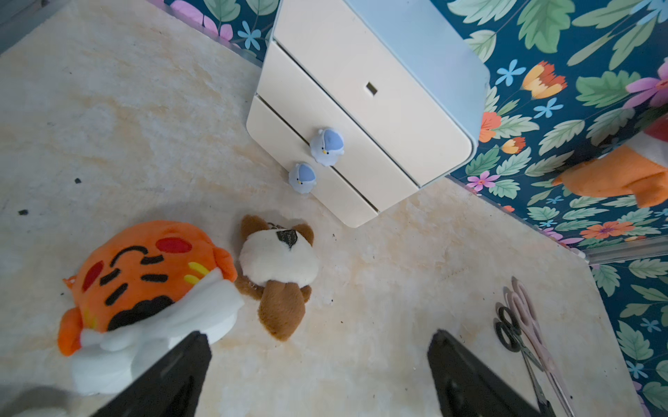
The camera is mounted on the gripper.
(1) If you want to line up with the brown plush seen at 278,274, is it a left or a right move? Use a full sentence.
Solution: With respect to the fingers, the brown plush seen at 278,274 is located on the left.
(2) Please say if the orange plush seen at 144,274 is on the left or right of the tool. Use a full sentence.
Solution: With the gripper as reference, the orange plush seen at 144,274 sits to the left.
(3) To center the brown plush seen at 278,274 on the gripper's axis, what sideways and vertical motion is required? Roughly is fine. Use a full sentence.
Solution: The alignment correction needed for the brown plush seen at 278,274 in the gripper's frame is 0.04 m to the left and 0.05 m down.
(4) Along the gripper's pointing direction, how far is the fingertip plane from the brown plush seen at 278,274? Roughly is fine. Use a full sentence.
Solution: Counting only the direction the gripper points, the brown plush seen at 278,274 is ahead of the jaw tips by 0.09 m.
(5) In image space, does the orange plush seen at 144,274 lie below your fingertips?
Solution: No.
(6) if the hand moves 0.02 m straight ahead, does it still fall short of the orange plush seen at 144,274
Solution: yes
